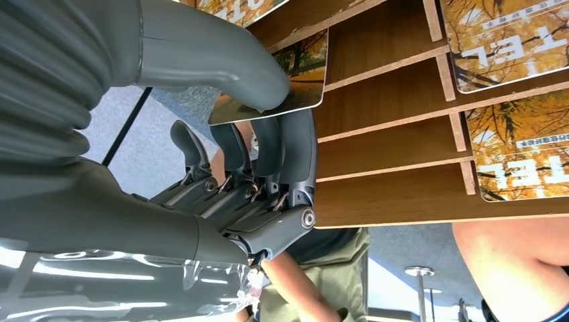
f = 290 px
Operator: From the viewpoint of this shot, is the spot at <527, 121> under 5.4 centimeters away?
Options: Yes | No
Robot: No
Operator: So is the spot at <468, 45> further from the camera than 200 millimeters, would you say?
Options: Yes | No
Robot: No
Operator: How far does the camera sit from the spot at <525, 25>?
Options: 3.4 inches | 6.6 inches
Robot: 3.4 inches
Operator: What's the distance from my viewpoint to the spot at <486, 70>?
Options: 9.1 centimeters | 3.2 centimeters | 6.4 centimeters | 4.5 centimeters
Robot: 9.1 centimeters
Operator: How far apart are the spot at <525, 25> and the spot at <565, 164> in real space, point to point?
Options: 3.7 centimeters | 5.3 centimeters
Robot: 5.3 centimeters
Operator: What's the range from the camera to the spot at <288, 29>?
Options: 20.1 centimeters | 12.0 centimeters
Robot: 12.0 centimeters
